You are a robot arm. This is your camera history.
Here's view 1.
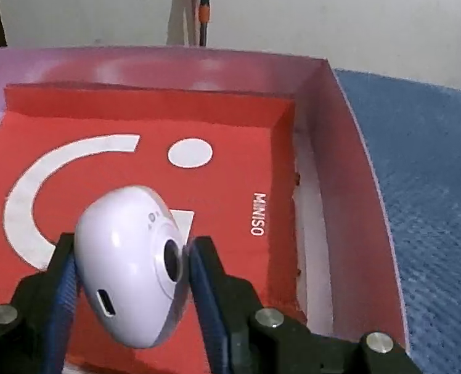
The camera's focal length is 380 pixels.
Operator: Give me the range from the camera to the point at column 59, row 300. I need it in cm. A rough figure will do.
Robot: 8 centimeters
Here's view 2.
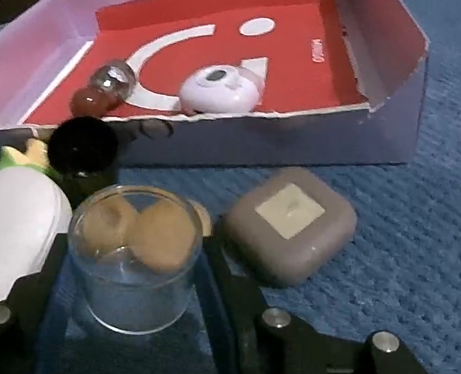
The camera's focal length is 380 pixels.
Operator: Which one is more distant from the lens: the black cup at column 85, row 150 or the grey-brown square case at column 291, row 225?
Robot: The black cup
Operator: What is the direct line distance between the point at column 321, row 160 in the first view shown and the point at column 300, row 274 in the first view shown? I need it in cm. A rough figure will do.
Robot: 8 centimeters
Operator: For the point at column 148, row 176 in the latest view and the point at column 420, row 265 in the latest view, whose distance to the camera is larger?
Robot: The point at column 148, row 176 in the latest view
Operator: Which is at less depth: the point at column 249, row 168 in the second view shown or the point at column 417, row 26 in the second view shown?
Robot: The point at column 417, row 26 in the second view shown
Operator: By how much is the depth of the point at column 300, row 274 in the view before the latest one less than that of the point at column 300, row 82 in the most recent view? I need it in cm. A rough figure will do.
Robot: 5 centimeters
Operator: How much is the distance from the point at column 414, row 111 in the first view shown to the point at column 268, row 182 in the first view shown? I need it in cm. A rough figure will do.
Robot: 21 centimeters
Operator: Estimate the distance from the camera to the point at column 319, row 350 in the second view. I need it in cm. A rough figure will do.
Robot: 7 centimeters
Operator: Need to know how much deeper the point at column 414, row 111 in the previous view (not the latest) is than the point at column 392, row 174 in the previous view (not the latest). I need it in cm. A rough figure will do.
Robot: 7 centimeters
